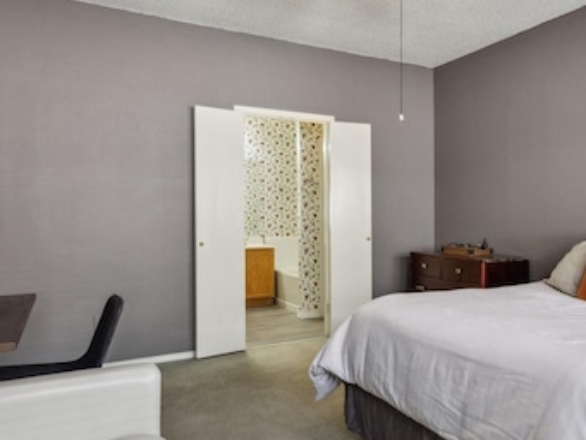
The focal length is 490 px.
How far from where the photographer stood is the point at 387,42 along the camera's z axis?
451 centimetres

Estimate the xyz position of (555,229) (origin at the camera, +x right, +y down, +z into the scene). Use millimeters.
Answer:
(2162, 78, 3682)

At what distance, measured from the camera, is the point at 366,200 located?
4.87 meters

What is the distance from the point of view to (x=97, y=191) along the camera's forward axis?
13.5 ft

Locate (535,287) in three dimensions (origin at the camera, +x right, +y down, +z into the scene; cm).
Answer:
(154, 43, 286)

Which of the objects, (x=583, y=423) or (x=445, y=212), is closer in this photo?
(x=583, y=423)

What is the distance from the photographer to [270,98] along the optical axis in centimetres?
458

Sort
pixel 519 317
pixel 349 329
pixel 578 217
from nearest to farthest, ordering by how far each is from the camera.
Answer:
1. pixel 519 317
2. pixel 349 329
3. pixel 578 217

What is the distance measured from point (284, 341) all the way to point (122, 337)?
4.50 feet

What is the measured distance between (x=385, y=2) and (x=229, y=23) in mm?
1373

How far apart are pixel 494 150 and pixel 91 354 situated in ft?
11.9

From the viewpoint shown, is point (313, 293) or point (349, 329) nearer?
point (349, 329)

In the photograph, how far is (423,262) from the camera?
475 cm

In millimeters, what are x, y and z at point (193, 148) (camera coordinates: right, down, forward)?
(-792, -600, 4370)

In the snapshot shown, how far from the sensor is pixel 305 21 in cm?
413

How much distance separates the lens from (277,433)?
8.91 feet

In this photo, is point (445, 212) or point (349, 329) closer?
point (349, 329)

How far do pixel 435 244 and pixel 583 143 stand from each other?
2.07m

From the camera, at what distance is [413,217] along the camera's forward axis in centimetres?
516

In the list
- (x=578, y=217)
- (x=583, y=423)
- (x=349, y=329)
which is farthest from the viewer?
(x=578, y=217)

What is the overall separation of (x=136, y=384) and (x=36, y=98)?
2944mm

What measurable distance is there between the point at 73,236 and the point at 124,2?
71.3 inches

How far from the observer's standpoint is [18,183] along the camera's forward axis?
12.9ft
